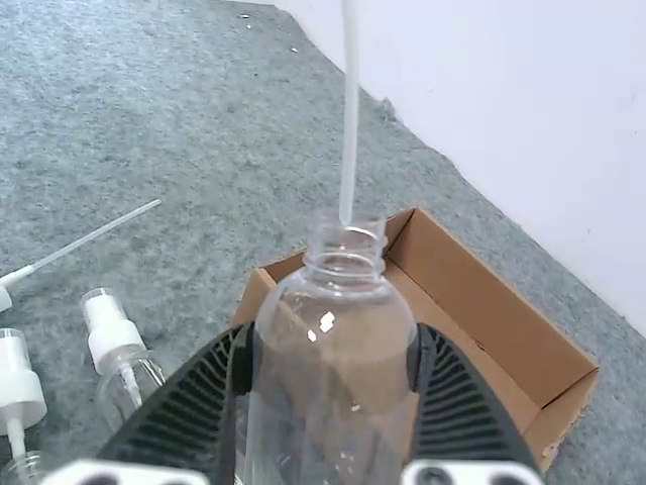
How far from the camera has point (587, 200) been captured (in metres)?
0.401

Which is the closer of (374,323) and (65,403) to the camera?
(374,323)

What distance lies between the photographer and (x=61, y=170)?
0.283 metres

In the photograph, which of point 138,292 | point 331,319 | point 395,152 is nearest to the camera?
point 331,319

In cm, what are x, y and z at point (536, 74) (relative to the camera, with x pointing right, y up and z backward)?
(18.3, 15.2, -41.1)

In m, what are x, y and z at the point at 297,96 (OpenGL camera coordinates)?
(-0.036, 0.149, -0.462)

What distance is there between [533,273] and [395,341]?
12.67 inches

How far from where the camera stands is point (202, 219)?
0.976 ft

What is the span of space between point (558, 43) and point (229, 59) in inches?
12.08

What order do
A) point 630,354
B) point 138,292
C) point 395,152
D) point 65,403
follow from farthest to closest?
point 395,152
point 630,354
point 138,292
point 65,403

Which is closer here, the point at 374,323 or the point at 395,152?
the point at 374,323

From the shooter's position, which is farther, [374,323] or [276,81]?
[276,81]

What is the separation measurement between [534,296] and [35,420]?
0.341 meters

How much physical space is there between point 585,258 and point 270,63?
1.204 ft

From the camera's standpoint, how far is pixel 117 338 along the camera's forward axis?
0.210 meters

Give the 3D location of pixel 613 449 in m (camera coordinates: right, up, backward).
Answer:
(0.178, -0.131, -0.289)

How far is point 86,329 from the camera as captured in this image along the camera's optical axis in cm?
22.1

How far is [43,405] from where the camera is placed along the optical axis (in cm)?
18.5

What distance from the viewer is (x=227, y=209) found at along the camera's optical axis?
0.313m

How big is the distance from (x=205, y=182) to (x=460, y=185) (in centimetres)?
26.2

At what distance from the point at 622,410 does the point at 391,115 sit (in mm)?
354

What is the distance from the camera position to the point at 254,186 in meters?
0.341

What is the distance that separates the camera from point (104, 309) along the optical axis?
8.68 inches
